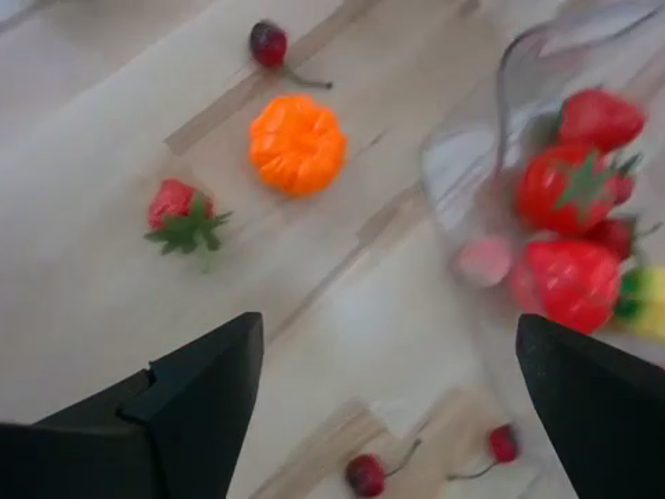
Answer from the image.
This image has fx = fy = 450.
Length of the straight line joining the loose strawberry @ [182, 218] and pixel [520, 215]? (Unit: centimeters) Number only.
=> 21.2
In the actual world, the orange pumpkin @ [298, 143] is how far from pixel [359, 380]? (Unit: centimeters) Number only.
=> 14.0
Estimate the distance from the camera to pixel [445, 258]. (Unit: centimeters) Number only.
=> 28.2
Looking at this photo, what's the depth of the orange pumpkin @ [298, 143]? (Unit: centimeters) Number only.
=> 22.8
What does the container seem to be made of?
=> It seems to be made of clear plastic or glass.
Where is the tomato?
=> The tomato is in the clear container, next to other red toy fruits.
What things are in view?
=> There are small toy fruits and vegetables, including cherries, a strawberry, a pumpkin and a tomato, along with a clear container and two dark gripper fingers.
